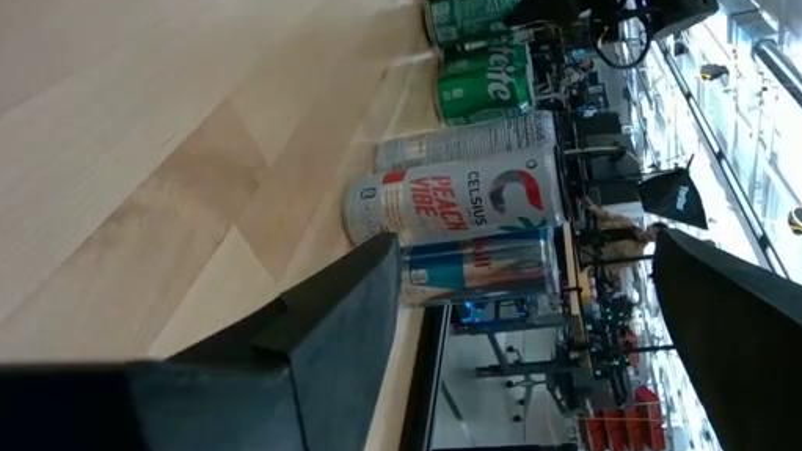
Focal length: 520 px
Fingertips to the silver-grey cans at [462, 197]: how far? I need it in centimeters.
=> Around 23.7 cm, I'd say.
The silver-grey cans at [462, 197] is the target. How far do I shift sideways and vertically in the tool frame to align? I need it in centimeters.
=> Move 1.4 cm to the left and 8.1 cm down.
